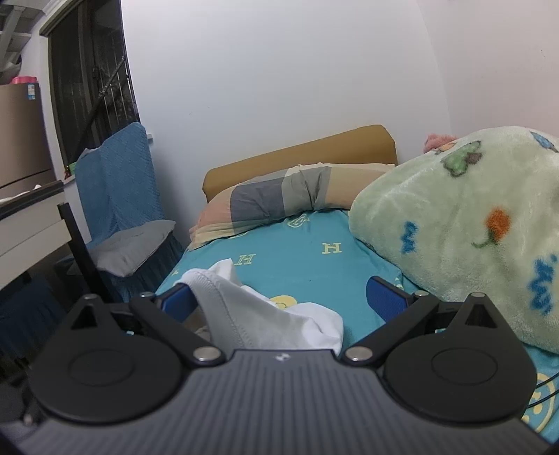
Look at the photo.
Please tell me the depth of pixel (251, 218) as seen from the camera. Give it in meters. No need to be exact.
I'd say 0.75 m.
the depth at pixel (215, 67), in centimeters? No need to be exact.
Maybe 105 cm.
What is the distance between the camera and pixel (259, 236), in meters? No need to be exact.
It's 0.70 m away.
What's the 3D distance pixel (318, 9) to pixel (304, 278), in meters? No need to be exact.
~1.16 m
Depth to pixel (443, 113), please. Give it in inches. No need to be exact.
Depth: 39 in.
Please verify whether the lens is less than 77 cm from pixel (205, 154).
Nope.
